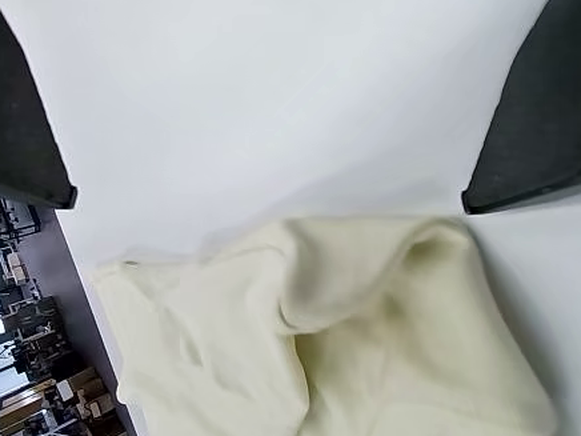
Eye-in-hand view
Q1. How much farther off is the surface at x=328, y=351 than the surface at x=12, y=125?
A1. ~71 millimetres.

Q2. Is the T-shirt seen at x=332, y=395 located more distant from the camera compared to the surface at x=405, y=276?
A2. Yes.

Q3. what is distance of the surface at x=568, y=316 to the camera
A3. ~95 millimetres.

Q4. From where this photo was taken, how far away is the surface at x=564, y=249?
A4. ~92 millimetres.

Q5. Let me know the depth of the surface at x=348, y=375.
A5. ~138 millimetres.

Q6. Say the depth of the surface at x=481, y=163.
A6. ~88 millimetres.

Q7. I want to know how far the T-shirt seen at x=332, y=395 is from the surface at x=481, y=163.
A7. ~101 millimetres.

